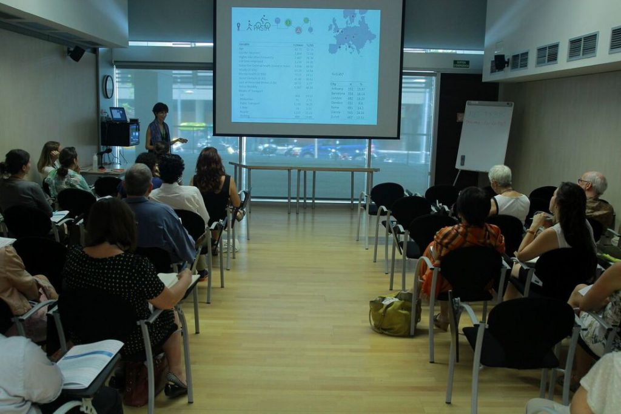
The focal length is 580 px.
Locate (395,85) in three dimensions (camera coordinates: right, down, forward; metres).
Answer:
(1.30, -1.87, 8.97)

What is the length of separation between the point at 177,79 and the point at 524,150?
5965 mm

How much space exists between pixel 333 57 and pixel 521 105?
3.04 meters

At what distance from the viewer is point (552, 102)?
8.02 meters

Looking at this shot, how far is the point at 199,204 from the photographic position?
16.8 ft

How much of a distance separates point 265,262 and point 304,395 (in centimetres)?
309

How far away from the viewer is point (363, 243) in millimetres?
7664

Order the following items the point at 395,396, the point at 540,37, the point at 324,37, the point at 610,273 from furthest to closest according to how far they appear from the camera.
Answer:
the point at 324,37
the point at 540,37
the point at 395,396
the point at 610,273

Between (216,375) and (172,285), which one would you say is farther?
(216,375)

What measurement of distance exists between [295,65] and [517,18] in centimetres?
329

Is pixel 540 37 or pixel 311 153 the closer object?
pixel 540 37

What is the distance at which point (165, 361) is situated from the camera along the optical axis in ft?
11.9

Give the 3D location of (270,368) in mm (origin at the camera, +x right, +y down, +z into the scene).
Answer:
(-272, 1085, 3934)

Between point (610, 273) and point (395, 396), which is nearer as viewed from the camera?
point (610, 273)

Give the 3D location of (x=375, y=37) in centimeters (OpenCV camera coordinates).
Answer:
(98, -258, 890)

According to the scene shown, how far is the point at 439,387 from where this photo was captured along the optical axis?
3.74 m

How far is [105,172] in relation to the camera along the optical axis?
8312 mm

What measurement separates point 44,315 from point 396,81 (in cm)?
684

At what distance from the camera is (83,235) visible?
16.3ft

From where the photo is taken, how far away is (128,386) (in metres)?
3.40

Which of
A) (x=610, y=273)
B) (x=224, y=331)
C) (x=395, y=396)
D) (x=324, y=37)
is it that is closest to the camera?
(x=610, y=273)

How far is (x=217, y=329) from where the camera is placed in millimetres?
4594

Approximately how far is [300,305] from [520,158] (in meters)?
5.45
